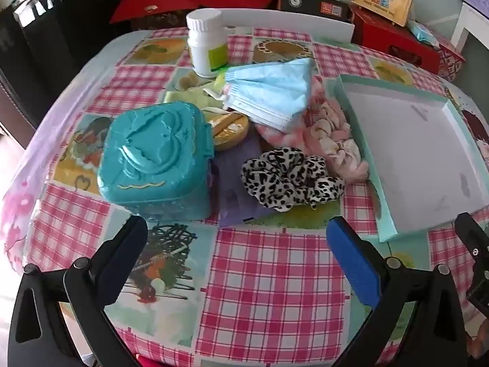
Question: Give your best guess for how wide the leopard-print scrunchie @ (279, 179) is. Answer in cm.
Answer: 5.0 cm

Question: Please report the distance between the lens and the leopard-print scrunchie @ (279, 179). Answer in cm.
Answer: 16.5 cm

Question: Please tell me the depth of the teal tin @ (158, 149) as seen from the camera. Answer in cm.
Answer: 12.9 cm

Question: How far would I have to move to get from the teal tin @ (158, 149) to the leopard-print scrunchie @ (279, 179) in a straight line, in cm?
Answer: 9.4 cm

